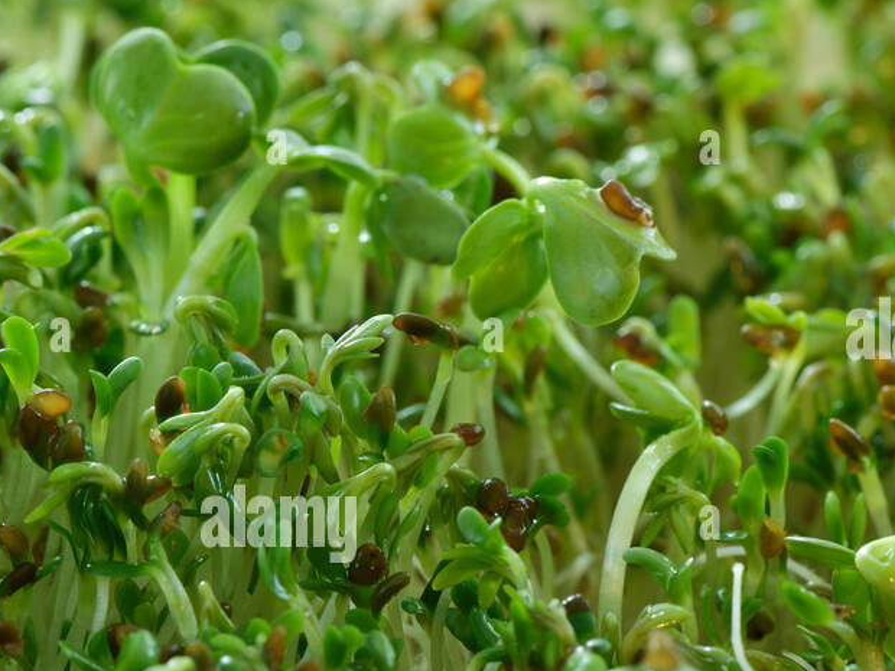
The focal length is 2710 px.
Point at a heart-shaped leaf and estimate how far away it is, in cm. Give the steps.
Pixel: (172, 106)
Opposite edges: (97, 62), (246, 149)
Size in the image = sqrt((246 - 97)^2 + (149 - 62)^2) = 173 px
Physical size ≈ 1.3 cm
Depth = focal length * physical size / size in the image = 2710 * 1.3 / 173 = 20.4 cm
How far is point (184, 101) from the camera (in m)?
0.204
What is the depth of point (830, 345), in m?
0.219
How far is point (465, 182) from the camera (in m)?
0.214
